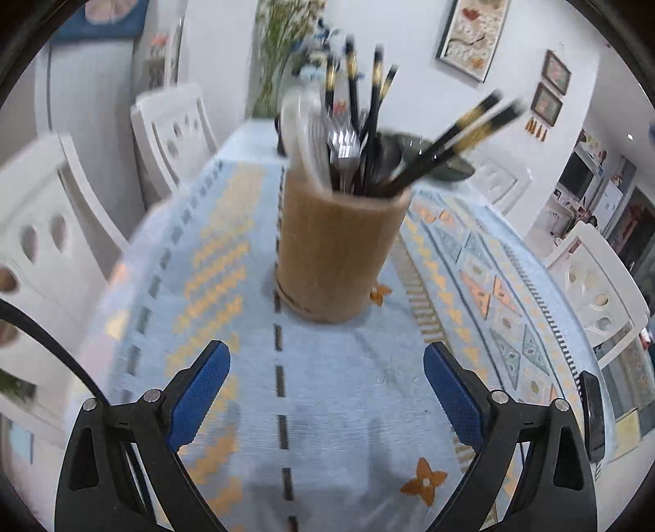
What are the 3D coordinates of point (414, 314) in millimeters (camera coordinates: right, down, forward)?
(95, 41, 251)

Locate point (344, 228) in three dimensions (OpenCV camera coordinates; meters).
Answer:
(0.012, -0.028, 0.152)

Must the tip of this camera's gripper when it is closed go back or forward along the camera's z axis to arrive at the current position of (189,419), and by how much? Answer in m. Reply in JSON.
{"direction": "back", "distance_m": 0.063}

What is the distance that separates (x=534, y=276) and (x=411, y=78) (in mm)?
891

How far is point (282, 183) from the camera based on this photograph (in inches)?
15.97

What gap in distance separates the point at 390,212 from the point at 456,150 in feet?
0.190

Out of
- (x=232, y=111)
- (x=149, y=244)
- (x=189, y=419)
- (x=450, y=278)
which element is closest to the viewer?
(x=189, y=419)

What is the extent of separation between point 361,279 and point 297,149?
10.3 cm

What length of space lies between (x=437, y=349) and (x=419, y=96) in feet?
3.662

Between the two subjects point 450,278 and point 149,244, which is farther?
point 450,278

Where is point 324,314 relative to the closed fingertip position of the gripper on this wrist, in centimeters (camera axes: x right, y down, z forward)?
(0.0, -0.2, 7.9)

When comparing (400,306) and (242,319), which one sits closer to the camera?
(242,319)

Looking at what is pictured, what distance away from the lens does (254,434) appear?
0.467 ft

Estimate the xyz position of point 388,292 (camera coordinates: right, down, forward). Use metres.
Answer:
(0.070, 0.019, 0.265)

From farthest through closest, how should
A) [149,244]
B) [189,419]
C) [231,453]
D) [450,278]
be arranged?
[450,278] > [149,244] > [231,453] > [189,419]

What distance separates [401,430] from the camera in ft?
0.532

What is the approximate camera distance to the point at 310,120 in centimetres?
15.4

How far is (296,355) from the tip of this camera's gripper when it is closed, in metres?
0.074

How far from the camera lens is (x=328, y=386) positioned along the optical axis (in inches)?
7.10

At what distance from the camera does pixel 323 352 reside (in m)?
0.201

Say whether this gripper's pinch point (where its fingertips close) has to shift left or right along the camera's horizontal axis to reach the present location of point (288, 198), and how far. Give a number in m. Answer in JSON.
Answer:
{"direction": "left", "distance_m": 0.024}

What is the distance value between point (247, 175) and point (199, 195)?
11.0 centimetres

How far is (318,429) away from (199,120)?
2.452 ft

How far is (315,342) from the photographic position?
206 mm

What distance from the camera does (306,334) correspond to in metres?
0.210

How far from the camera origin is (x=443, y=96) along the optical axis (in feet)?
2.623

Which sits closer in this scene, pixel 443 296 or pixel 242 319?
pixel 242 319
